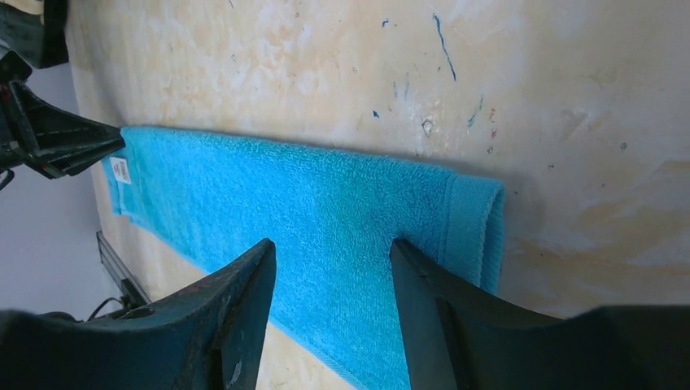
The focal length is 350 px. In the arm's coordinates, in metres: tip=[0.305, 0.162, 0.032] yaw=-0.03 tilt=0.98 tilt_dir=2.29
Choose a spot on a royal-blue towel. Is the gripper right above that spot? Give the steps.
Royal-blue towel: pixel (224, 191)
Going straight down, the gripper lands at: (362, 237)
Error right in the image ~ -0.131 m
Error up in the image ~ 0.002 m
Image right, in the arm's axes = (cos(yaw), sin(yaw)) = (cos(-0.03), sin(-0.03)) = (1.000, -0.030)
Image up, in the arm's axes = (-sin(yaw), cos(yaw)) = (0.030, 1.000)
Move = error right * image right + error up * image up = -0.131 * (1.000, -0.030) + 0.002 * (0.030, 1.000) = (-0.131, 0.006) m
New position = tip + move = (0.305, 0.162) + (-0.131, 0.006) = (0.174, 0.168) m
Length of the move = sqrt((-0.131)**2 + 0.006**2) = 0.131 m
Lined up (within 0.02 m)? 0.131 >= 0.02, so no
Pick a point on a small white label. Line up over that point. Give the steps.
Small white label: pixel (118, 162)
Going straight down, the gripper lands at: (362, 237)
Error right in the image ~ -0.411 m
Error up in the image ~ -0.001 m
Image right, in the arm's axes = (cos(yaw), sin(yaw)) = (cos(-0.03), sin(-0.03)) = (1.000, -0.030)
Image up, in the arm's axes = (-sin(yaw), cos(yaw)) = (0.030, 1.000)
Move = error right * image right + error up * image up = -0.411 * (1.000, -0.030) + (-0.001) * (0.030, 1.000) = (-0.411, 0.011) m
New position = tip + move = (0.305, 0.162) + (-0.411, 0.011) = (-0.106, 0.173) m
Length of the move = sqrt((-0.411)**2 + 0.011**2) = 0.411 m
Lined up before moving (within 0.02 m)? 0.411 >= 0.02, so no
